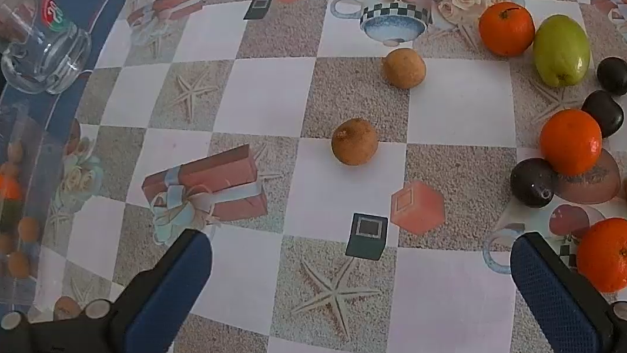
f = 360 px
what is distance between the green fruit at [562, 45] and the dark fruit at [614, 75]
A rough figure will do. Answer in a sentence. The real-world distance between the green fruit at [562, 45] and the dark fruit at [614, 75] is approximately 47 millimetres.
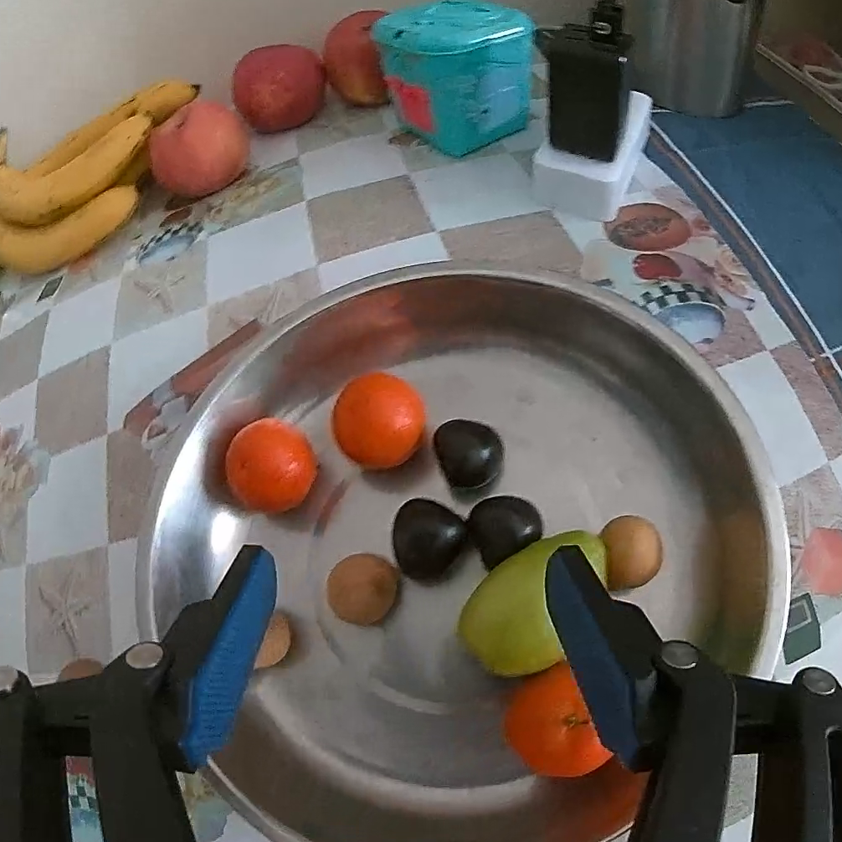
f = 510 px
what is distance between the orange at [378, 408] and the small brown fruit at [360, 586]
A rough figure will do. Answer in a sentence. The real-world distance between the orange at [378, 408] and the small brown fruit at [360, 586] is approximately 63 millimetres.
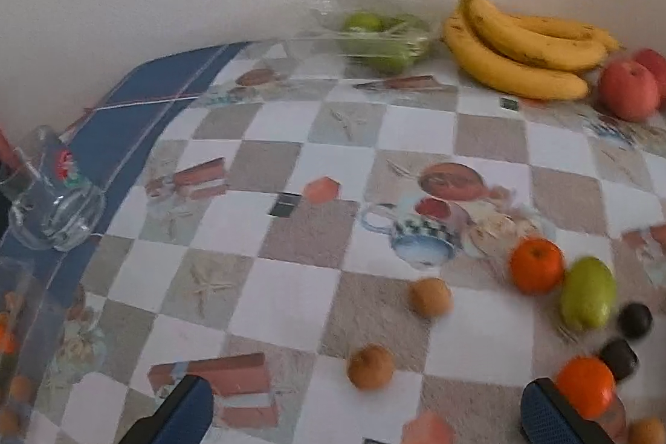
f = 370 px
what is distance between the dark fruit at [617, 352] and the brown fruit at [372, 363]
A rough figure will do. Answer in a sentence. The real-world distance between the dark fruit at [617, 352] and the brown fruit at [372, 363] is approximately 149 millimetres.
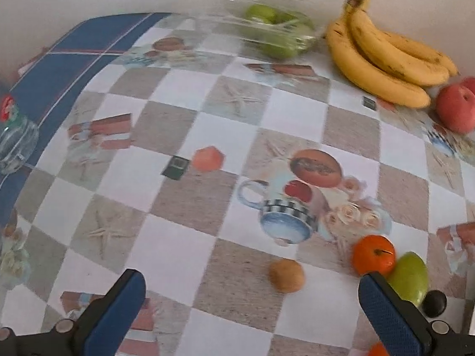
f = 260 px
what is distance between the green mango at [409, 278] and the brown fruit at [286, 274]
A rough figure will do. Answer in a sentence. The real-world distance between the green mango at [409, 278] and the brown fruit at [286, 274] is approximately 99 millimetres.
